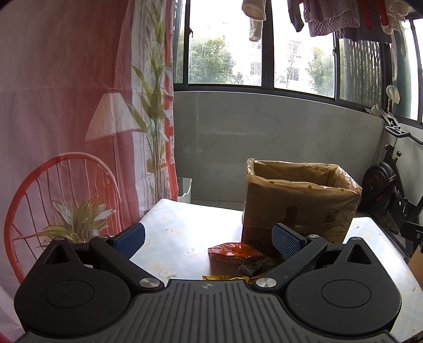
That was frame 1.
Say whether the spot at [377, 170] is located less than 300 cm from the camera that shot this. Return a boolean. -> true
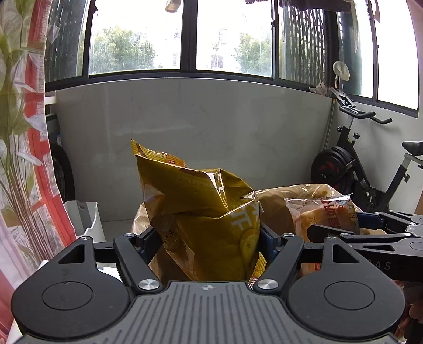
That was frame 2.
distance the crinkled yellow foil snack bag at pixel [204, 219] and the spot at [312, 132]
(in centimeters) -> roughly 186.2 cm
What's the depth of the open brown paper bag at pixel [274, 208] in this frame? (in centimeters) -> It's about 30.6 cm away.
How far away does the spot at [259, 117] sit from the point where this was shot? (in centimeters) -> I'd estimate 146.0 cm.
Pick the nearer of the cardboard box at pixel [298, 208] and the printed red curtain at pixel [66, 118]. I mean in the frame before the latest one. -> The printed red curtain is closer to the camera.
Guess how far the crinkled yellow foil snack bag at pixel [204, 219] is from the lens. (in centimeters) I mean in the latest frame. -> It's about 10.6 cm away.
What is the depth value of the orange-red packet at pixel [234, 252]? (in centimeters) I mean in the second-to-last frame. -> It's about 41.3 cm away.
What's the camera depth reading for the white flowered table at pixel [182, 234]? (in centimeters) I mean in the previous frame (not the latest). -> The camera is 59.7 cm from the white flowered table at pixel [182, 234].
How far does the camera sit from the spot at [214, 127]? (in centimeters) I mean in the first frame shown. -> 160.6 cm, roughly.
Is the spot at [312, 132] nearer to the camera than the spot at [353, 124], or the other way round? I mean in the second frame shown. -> The spot at [353, 124] sits closer.
